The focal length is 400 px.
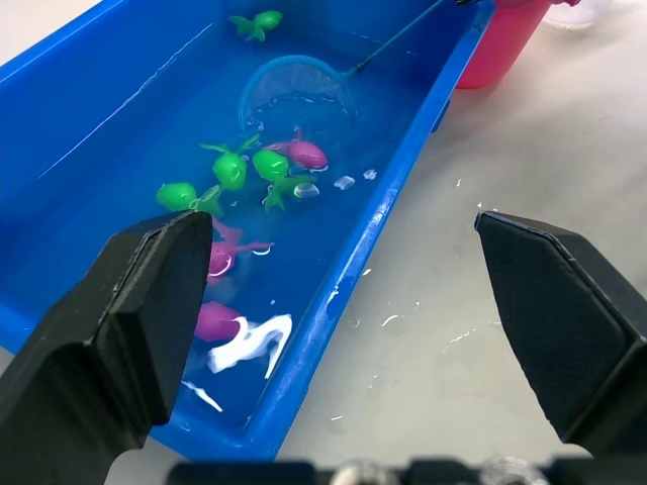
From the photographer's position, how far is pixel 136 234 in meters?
0.071

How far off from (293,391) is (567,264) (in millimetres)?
86

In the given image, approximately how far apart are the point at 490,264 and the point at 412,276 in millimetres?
142

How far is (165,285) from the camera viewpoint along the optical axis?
0.066 metres

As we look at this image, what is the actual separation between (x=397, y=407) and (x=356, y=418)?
0.071ft

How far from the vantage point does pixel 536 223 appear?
0.271ft

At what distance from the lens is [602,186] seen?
282 millimetres

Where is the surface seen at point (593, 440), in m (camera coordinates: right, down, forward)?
(0.043, 0.032, 0.063)

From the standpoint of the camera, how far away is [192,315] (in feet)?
0.266

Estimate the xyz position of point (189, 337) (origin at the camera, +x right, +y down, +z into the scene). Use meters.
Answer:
(-0.027, 0.019, 0.080)

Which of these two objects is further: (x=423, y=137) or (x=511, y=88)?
(x=511, y=88)

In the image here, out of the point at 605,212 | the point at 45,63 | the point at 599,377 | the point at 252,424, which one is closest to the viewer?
the point at 599,377

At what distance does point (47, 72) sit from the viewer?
18.6 centimetres

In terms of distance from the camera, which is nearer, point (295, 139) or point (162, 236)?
point (162, 236)

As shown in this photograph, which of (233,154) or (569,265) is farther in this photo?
(233,154)

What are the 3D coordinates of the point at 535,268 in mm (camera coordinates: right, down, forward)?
(40, 5, 75)

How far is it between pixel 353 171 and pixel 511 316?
17.1 centimetres

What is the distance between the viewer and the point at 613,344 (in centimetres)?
5.8

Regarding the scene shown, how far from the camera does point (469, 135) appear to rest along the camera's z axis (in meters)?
0.296

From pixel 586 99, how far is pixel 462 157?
0.144 m

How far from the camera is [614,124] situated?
31.6cm

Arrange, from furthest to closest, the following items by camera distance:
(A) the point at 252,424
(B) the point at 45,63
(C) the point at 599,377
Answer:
(B) the point at 45,63 > (A) the point at 252,424 > (C) the point at 599,377
